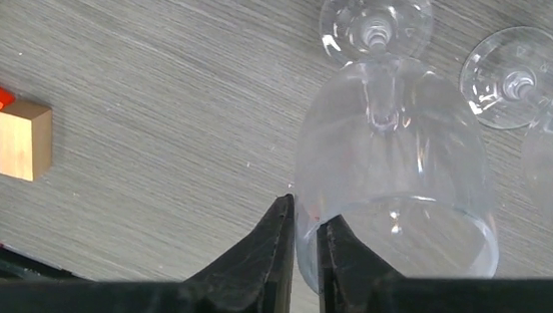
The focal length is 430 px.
camera depth of pixel (11, 250) - 409 millimetres
pixel (10, 212)/pixel (545, 86) closer to camera - pixel (545, 86)
pixel (189, 104) distance from viewpoint - 311 millimetres
depth order pixel (13, 120) vs pixel (382, 14) - farther - pixel (13, 120)
pixel (453, 69) range from camera - 272 millimetres
true distance pixel (10, 212) to pixel (11, 250) - 53 millimetres
